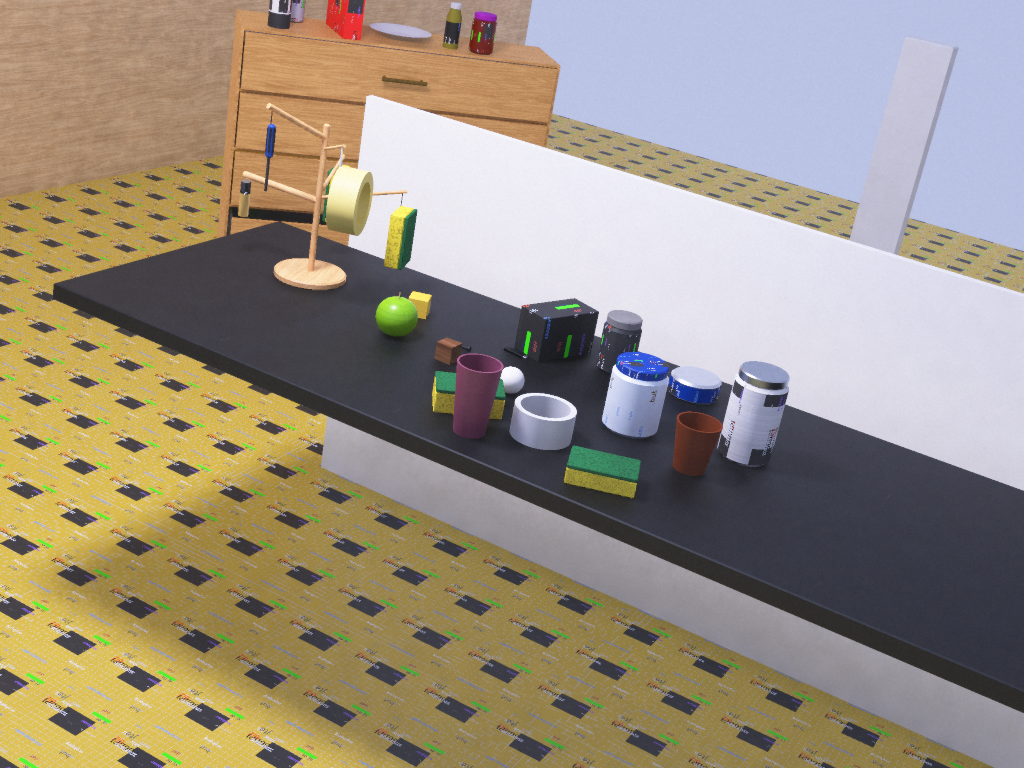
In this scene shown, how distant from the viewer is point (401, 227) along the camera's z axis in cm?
242.9

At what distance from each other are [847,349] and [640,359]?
23.78 inches

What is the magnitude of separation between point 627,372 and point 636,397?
4.0cm

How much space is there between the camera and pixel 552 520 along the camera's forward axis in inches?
117.30

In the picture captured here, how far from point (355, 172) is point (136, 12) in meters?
2.874

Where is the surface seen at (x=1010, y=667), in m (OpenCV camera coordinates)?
(0.609, 0.346, 1.690)

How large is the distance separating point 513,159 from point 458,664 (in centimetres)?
100.2

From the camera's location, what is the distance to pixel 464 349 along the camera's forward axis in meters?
2.325

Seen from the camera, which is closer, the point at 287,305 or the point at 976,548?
the point at 976,548

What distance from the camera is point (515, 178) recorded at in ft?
9.163

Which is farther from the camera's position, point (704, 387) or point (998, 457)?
point (998, 457)

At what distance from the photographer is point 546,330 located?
2306 millimetres

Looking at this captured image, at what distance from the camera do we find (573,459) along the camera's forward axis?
194.3 cm

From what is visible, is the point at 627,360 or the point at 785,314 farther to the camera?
the point at 785,314

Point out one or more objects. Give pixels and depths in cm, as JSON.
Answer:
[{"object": "jar", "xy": [636, 395], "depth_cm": 207.8}]

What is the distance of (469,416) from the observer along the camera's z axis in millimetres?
2002

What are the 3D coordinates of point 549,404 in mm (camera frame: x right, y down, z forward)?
(57, 31, 2088)

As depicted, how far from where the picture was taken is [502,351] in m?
2.345
